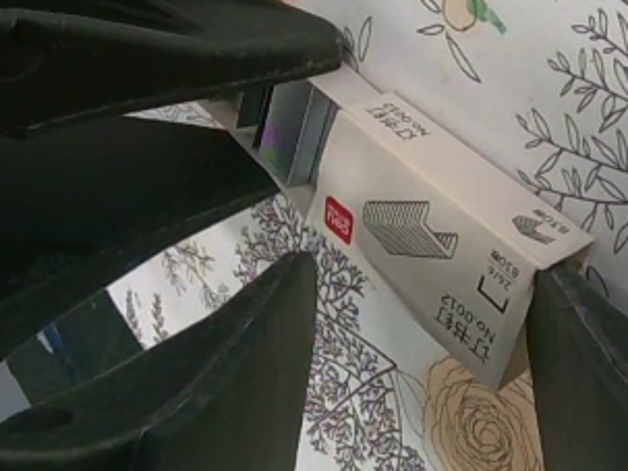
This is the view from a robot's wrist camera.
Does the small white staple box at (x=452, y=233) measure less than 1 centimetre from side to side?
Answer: no
